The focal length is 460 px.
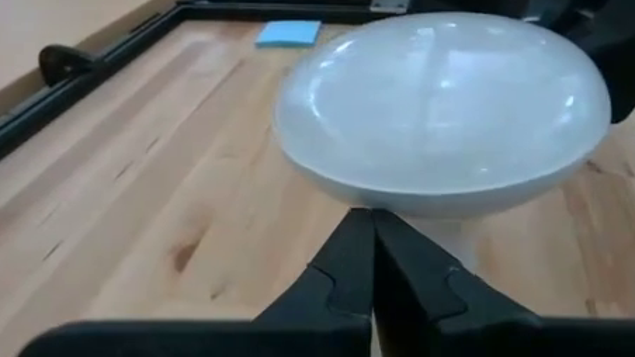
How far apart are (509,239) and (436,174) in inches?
7.94

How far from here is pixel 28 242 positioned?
1.028 ft

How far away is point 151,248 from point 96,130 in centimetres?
17.3

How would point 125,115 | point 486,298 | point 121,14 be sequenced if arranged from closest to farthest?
point 486,298 → point 125,115 → point 121,14

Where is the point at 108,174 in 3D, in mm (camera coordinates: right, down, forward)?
(-163, -3, 362)

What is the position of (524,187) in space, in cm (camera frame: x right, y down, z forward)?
(4.9, 0.2, 10.6)

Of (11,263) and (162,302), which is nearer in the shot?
(162,302)

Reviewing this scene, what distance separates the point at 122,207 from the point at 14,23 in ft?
1.464

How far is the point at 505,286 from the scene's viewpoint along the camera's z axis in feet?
0.846

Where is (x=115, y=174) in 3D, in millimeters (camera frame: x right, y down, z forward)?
(-157, -3, 361)

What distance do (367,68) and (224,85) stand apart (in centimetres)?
34.4

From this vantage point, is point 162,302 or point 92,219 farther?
point 92,219

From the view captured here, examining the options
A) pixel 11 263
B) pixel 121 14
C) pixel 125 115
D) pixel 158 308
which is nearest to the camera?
pixel 158 308

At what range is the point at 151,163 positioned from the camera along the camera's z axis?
1.212 ft

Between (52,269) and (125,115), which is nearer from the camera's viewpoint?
(52,269)

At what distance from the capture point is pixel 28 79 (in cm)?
48.5

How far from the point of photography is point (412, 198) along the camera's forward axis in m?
0.108

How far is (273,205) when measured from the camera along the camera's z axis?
1.058 ft

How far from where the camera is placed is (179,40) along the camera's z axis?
559mm

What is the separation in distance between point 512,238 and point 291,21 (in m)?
0.393

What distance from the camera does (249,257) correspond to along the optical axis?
28.7cm

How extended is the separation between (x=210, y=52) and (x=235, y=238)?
0.976ft

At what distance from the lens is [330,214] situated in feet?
1.021
